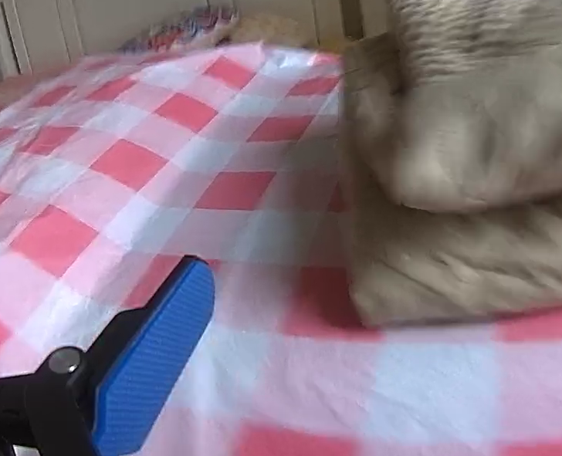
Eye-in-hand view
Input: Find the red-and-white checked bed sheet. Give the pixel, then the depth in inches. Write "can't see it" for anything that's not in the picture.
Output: (x=382, y=451), 7 inches
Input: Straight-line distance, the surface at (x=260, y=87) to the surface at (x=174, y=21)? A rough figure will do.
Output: 28 inches.
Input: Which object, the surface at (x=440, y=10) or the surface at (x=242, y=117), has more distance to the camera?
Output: The surface at (x=242, y=117).
